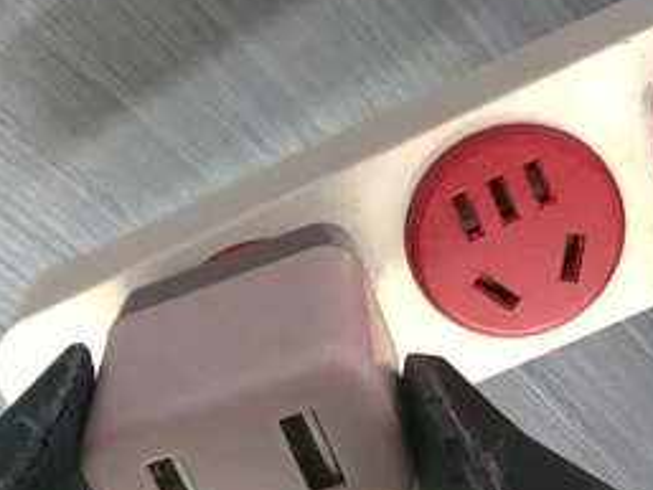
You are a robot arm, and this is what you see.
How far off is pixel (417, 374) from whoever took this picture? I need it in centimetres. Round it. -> About 13 centimetres
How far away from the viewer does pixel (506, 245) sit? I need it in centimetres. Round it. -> About 17 centimetres
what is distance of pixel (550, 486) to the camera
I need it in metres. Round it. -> About 0.09 metres
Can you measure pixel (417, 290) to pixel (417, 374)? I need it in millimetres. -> About 38 millimetres
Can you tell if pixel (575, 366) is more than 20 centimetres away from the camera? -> Yes
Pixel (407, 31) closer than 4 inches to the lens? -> No
